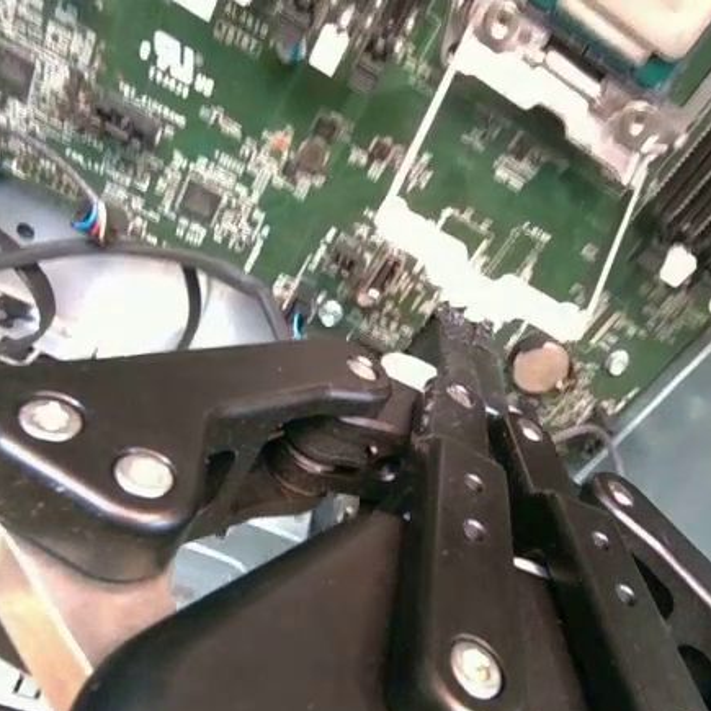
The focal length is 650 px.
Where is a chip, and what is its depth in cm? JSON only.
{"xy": [10, 69], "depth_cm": 17.5}
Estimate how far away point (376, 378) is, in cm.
11.2
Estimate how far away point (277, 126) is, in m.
0.184
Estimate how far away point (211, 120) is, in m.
0.183
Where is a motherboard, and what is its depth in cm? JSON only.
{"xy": [245, 129], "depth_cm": 18.4}
